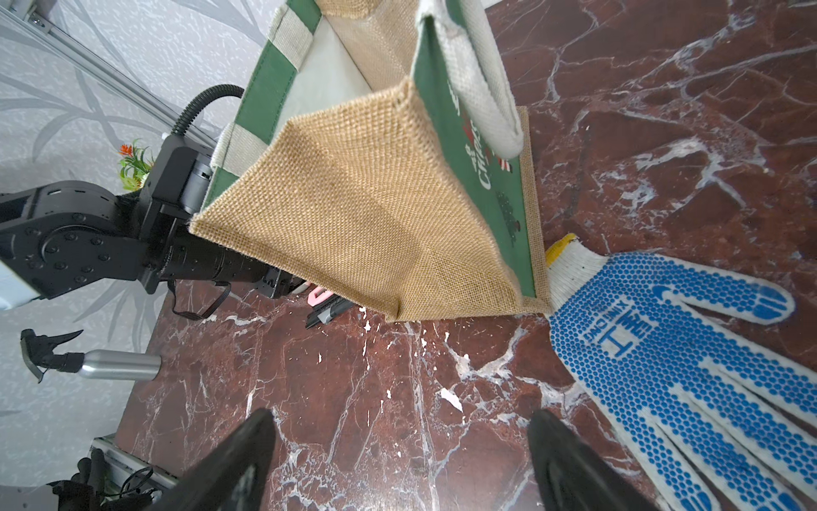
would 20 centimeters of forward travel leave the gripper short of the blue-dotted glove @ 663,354 No
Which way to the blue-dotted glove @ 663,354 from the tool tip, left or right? Right
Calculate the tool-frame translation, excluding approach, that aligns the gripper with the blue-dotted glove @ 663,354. 20.7 centimeters right / 7.6 centimeters down
